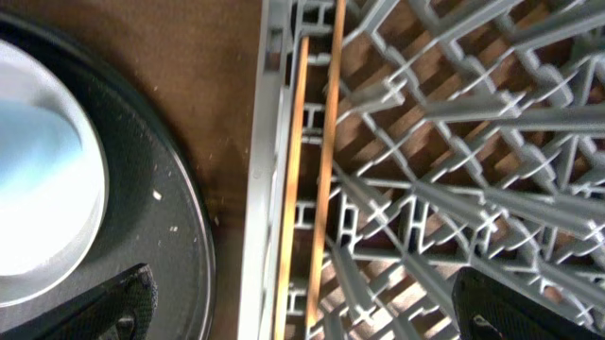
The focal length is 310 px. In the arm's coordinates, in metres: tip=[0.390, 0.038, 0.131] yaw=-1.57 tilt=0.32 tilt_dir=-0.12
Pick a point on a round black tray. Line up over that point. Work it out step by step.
Round black tray: at (154, 232)
Spot straight below the gripper: (293, 201)
Gap right in the picture ≈ -0.105 m
Gap up in the picture ≈ -0.028 m
Picture right, in the arm's axes = (cos(yaw), sin(yaw)) = (cos(-1.57), sin(-1.57)) = (0.001, -1.000)
Picture up, in the arm's axes = (-sin(yaw), cos(yaw)) = (1.000, 0.001)
Move = gap right · picture right + gap up · picture up = -0.105 · (0.001, -1.000) + (-0.028) · (1.000, 0.001) = (-0.028, 0.105) m
New position = tip + move = (0.390, 0.038) + (-0.028, 0.105) = (0.362, 0.143) m
Distance to move = √((-0.028)² + 0.105²) = 0.109 m
Lined up to begin with (within 0.02 m)? 0.109 ≥ 0.02, so no
